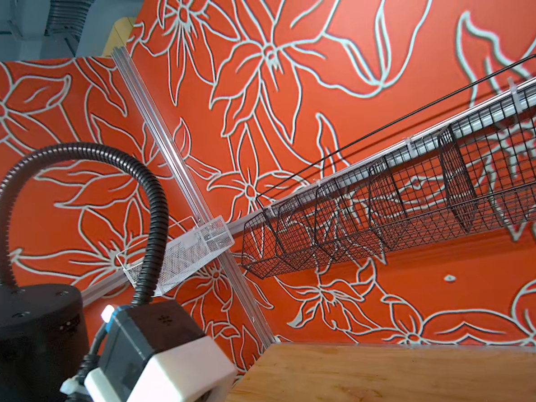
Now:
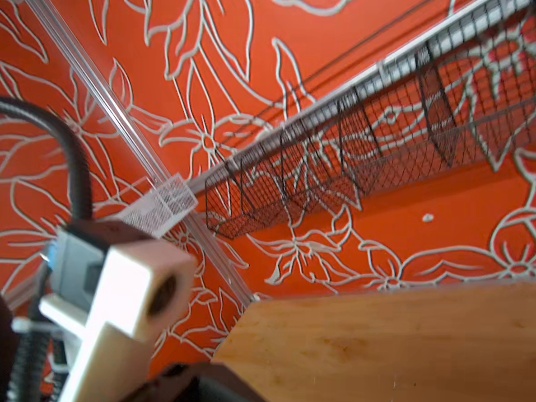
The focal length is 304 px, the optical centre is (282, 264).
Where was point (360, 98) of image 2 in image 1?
[389, 166]
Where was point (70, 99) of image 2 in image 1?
[139, 146]
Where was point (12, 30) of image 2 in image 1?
[105, 91]
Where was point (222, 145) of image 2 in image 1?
[262, 195]
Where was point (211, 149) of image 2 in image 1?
[252, 197]
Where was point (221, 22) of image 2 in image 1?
[274, 97]
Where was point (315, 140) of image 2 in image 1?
[346, 198]
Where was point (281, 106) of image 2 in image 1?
[319, 167]
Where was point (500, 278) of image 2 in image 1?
[522, 345]
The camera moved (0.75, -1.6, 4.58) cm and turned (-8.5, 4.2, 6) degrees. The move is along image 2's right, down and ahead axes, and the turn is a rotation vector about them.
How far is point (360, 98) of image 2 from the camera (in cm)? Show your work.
Match in image 1: (389, 166)
Lens distortion: small, but non-square pixels can throw off triangulation
Estimated depth ≈ 46.8 cm
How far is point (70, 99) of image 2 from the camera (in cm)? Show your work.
Match in image 1: (139, 146)
Lens distortion: small, but non-square pixels can throw off triangulation
Estimated depth ≈ 73.2 cm
